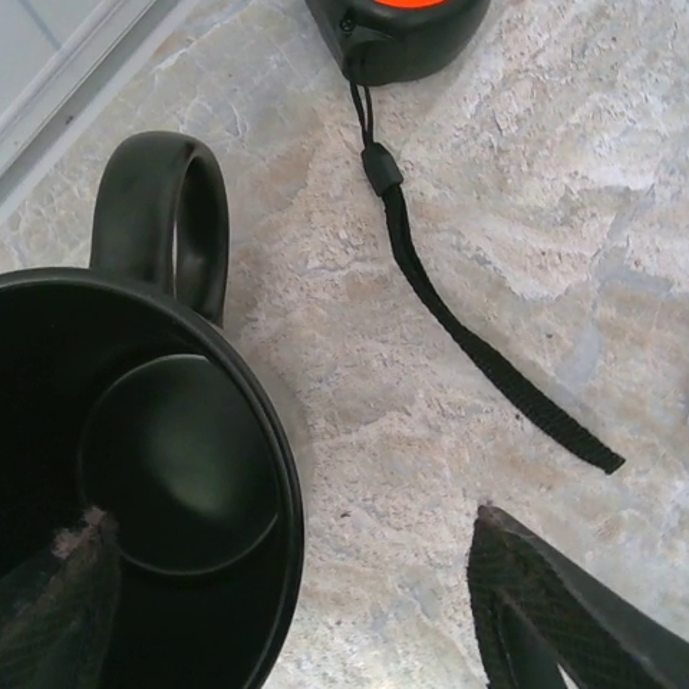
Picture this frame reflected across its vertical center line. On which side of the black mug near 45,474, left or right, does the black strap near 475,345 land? Left
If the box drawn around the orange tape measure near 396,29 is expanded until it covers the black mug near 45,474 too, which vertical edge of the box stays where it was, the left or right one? Right
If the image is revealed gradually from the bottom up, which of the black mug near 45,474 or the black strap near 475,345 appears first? The black mug
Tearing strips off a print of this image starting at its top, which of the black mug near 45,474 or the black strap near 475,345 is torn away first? The black strap
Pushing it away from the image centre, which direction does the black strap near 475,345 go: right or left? Right
